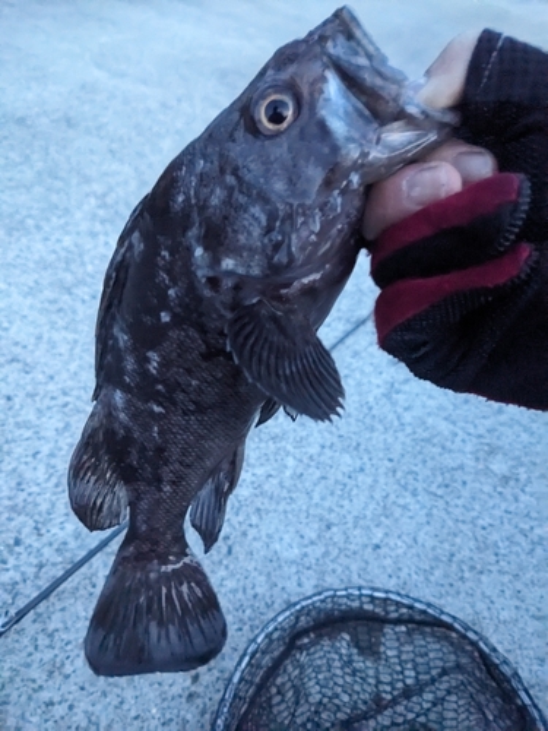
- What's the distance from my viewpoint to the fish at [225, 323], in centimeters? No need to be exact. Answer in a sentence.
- The camera sees the fish at [225, 323] at a depth of 37 centimeters.
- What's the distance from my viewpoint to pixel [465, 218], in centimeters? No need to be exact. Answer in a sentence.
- The camera sees pixel [465, 218] at a depth of 33 centimeters.
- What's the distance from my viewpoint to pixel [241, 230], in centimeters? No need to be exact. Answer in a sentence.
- The camera sees pixel [241, 230] at a depth of 36 centimeters.
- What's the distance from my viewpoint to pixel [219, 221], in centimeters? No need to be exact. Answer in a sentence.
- The camera sees pixel [219, 221] at a depth of 36 centimeters.
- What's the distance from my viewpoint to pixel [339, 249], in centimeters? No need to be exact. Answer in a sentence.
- The camera sees pixel [339, 249] at a depth of 36 centimeters.
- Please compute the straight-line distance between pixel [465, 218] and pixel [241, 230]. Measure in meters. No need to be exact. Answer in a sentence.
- The distance of pixel [465, 218] from pixel [241, 230] is about 0.08 meters.
